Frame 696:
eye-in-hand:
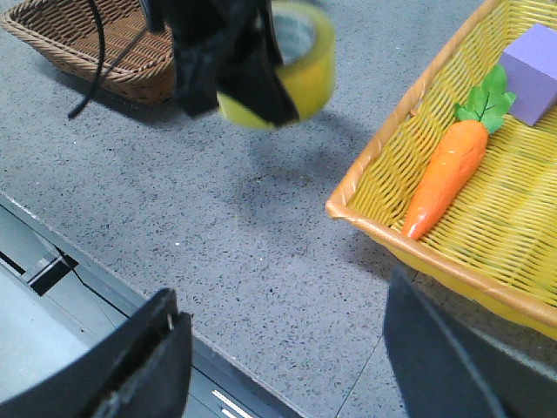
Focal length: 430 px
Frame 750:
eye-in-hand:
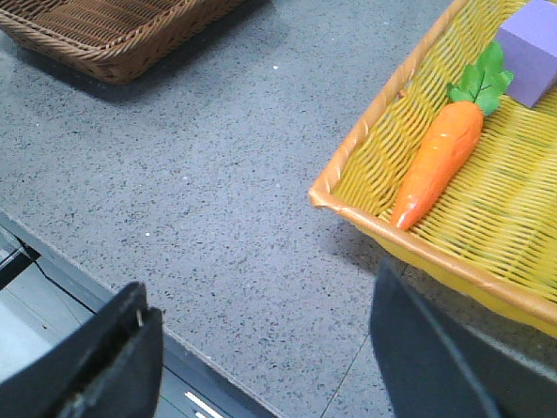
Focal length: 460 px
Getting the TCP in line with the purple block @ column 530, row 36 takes 0.227 m right and 0.050 m up.
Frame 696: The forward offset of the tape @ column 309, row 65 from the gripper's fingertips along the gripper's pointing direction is 0.225 m.
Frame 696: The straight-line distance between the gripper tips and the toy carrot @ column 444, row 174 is 0.277 m.
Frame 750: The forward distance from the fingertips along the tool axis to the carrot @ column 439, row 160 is 0.240 m.
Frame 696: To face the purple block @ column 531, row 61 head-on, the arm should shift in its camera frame up.
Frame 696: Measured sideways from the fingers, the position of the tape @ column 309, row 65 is 0.019 m right.
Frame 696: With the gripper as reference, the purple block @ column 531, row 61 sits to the right.
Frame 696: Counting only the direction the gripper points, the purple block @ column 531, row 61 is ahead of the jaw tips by 0.314 m.
